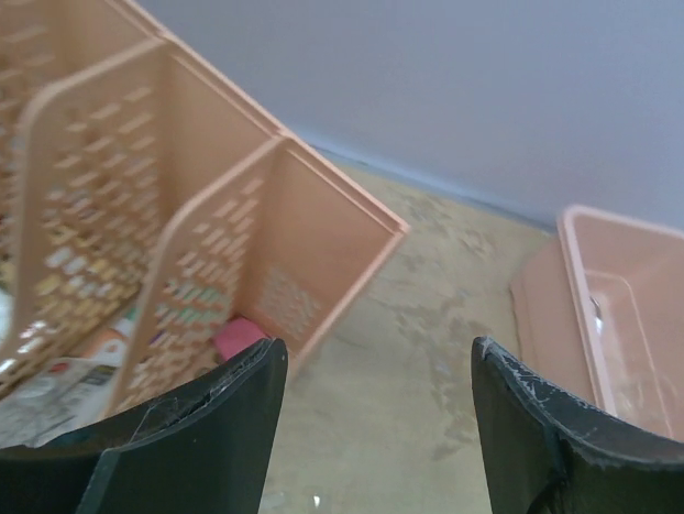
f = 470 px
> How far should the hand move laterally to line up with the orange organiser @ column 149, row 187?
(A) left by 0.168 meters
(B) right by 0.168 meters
(A) left by 0.168 meters
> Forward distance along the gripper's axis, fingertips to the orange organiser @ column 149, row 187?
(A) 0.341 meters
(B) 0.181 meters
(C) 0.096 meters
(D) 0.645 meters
(B) 0.181 meters
